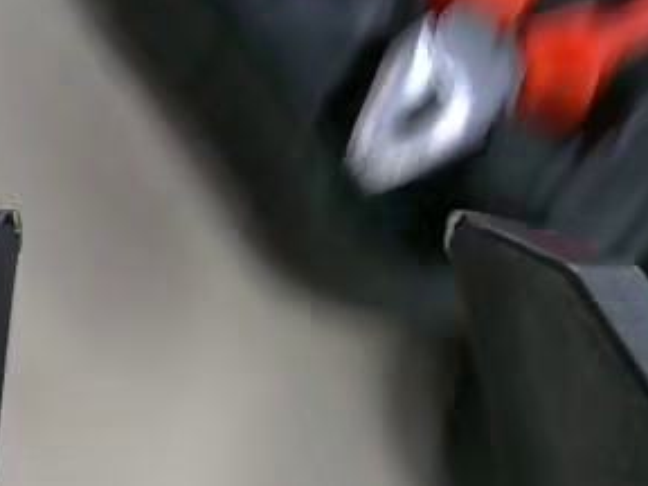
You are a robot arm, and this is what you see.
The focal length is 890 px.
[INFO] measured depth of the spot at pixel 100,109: 14.5cm.
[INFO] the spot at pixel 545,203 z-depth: 17.6cm.
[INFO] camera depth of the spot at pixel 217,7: 13.8cm.
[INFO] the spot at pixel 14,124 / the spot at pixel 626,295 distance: 9.4cm.
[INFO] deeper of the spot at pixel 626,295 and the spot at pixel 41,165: The spot at pixel 41,165.
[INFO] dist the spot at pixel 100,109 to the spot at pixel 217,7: 2.6cm.
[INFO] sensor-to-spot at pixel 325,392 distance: 15.7cm.
